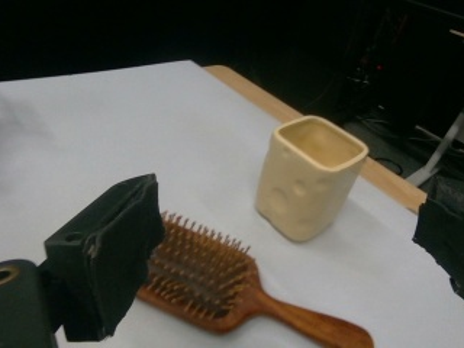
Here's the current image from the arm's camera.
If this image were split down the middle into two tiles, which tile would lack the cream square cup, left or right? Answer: left
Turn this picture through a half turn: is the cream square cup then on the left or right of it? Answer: left
